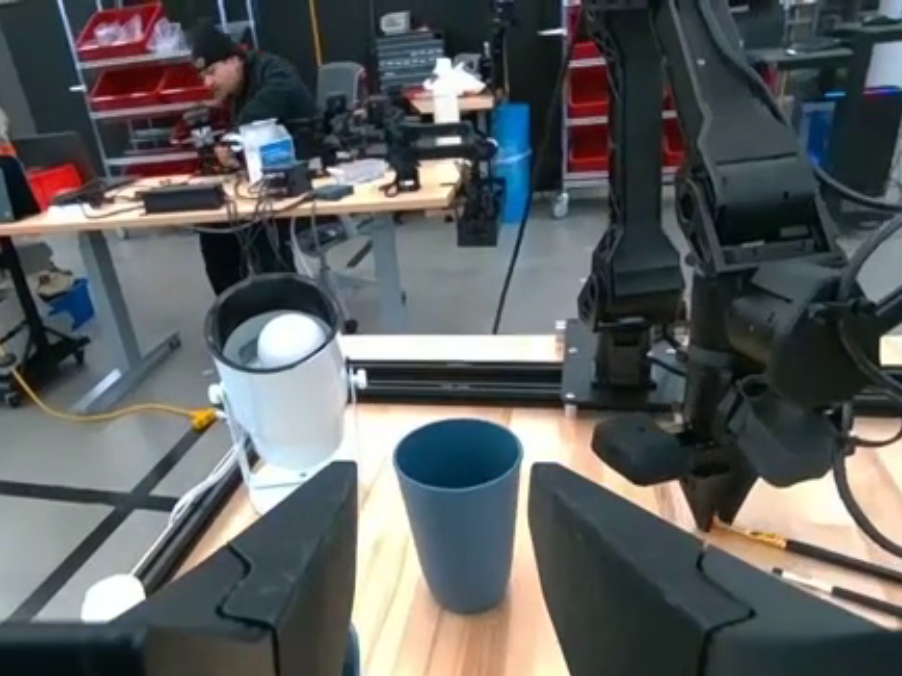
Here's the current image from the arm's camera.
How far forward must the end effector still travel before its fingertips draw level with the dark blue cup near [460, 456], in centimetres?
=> 33.7
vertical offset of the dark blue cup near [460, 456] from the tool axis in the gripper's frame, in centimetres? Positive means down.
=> 16.0
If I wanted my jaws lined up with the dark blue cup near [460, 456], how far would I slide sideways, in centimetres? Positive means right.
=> 4.2
